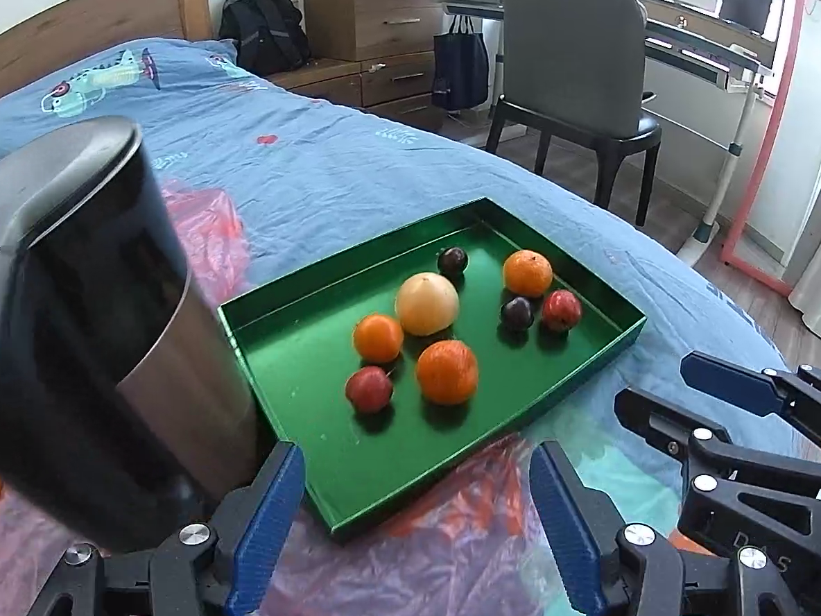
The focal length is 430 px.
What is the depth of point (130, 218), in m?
0.128
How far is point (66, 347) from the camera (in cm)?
10.8
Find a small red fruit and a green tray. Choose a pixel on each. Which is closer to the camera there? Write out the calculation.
Small red fruit: at (367, 389), depth: about 28.9 cm
Green tray: at (290, 329), depth: about 36.0 cm
Comparison: 28.9 < 36.0
Answer: small red fruit
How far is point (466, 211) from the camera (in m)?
0.440
